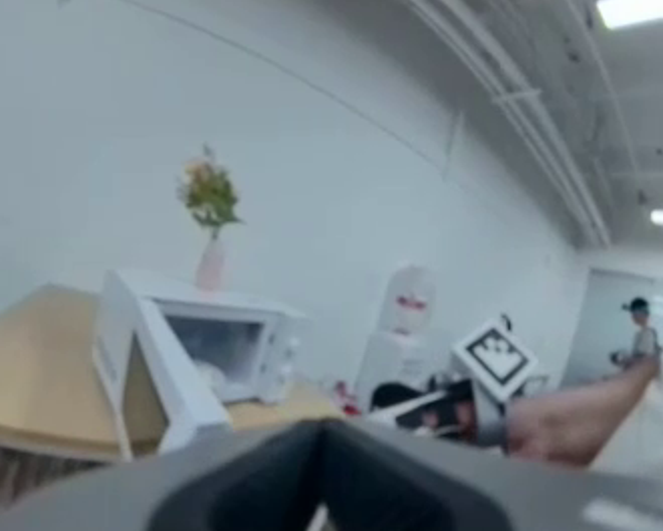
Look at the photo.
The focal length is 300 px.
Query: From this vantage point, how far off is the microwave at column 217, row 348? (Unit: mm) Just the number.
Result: 761
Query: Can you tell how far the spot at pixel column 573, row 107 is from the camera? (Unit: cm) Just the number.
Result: 258.0
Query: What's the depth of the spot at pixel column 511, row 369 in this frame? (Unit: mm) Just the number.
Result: 238
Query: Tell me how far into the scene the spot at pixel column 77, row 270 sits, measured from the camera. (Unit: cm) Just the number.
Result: 106.2
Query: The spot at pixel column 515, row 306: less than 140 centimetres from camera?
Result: No.
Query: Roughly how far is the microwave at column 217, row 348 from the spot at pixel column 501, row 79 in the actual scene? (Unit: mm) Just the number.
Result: 2495
